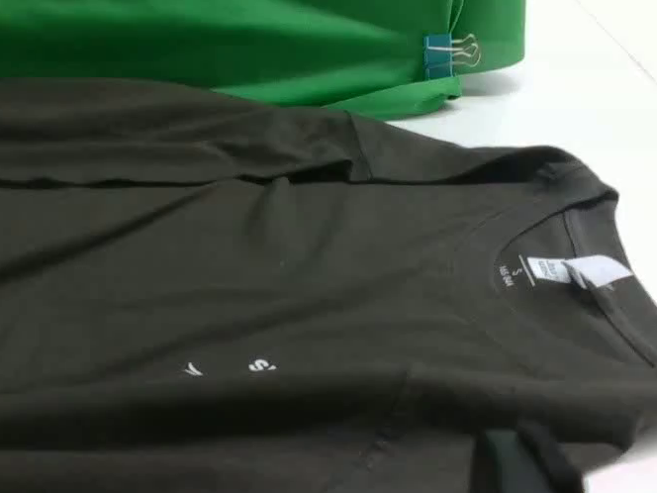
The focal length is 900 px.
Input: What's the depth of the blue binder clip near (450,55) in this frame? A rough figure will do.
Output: About 0.68 metres.
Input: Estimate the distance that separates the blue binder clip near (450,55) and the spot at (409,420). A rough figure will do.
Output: It comes to 0.37 metres.
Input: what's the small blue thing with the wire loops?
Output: It's a binder clip.
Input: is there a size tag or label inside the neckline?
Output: Yes, there's a white tag inside the neckline.
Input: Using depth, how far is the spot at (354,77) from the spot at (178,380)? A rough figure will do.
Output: About 0.35 metres apart.
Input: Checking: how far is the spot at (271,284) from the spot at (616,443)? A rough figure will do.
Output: I get 0.19 metres.
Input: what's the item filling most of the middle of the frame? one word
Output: Shirt
